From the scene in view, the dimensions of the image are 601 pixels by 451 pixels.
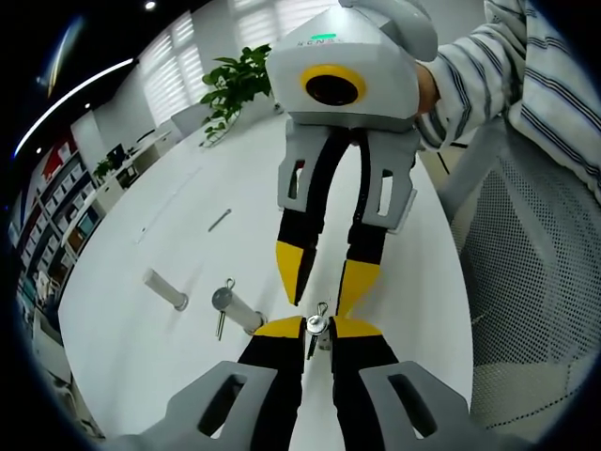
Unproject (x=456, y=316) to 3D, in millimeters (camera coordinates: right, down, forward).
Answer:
(141, 85, 145)

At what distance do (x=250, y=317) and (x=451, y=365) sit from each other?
0.188 metres

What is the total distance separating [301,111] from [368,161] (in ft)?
0.161

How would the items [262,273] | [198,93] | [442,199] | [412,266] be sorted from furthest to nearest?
[198,93]
[442,199]
[262,273]
[412,266]

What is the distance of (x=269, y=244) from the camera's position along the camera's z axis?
0.249m

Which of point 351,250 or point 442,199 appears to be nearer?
point 351,250

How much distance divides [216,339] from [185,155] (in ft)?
2.565

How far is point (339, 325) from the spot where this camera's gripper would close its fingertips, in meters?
0.022

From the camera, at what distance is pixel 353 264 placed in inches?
4.62

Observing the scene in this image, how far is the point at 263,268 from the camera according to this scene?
22.5 cm

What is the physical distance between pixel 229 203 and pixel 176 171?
1.388 ft

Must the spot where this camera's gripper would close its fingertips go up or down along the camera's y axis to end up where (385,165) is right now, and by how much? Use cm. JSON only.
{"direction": "up", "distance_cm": 9.6}

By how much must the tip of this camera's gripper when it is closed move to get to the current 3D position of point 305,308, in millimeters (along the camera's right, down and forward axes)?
(-12, 19, 69)

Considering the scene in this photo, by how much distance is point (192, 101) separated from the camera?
2.241m

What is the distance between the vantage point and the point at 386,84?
0.209 ft

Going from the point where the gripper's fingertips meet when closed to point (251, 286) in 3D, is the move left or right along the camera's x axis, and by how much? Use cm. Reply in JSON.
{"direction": "left", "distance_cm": 7.5}

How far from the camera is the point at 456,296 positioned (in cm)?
15.9

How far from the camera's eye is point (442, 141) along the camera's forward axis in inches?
6.00

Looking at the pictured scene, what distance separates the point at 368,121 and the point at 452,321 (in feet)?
0.615

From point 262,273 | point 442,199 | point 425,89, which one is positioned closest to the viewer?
point 425,89

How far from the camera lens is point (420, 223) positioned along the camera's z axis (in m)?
0.234

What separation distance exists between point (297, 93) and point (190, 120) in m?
1.466

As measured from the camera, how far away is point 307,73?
0.209ft

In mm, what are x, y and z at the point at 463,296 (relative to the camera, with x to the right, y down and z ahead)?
(156, 70, 156)

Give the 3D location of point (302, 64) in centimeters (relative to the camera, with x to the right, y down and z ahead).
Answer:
(-0.5, -6.7, 6.0)

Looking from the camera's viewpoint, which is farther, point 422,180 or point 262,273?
point 422,180

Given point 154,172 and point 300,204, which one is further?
point 154,172
